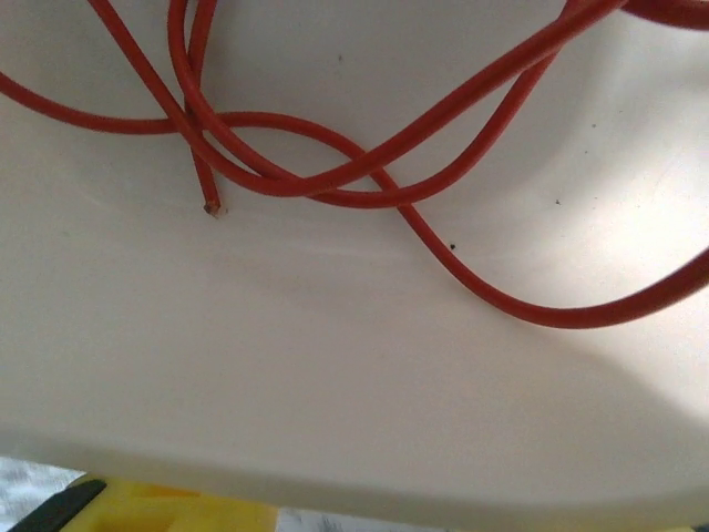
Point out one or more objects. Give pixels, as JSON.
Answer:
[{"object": "white tray", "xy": [332, 367]}]

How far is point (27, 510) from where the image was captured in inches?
6.08

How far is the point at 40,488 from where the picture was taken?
0.15 metres

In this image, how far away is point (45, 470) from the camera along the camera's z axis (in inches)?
5.80

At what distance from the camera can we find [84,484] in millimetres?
63

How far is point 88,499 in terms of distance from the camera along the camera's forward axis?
0.196 feet

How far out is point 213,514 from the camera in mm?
56

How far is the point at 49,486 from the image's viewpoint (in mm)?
150

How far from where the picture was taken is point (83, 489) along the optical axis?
0.06m
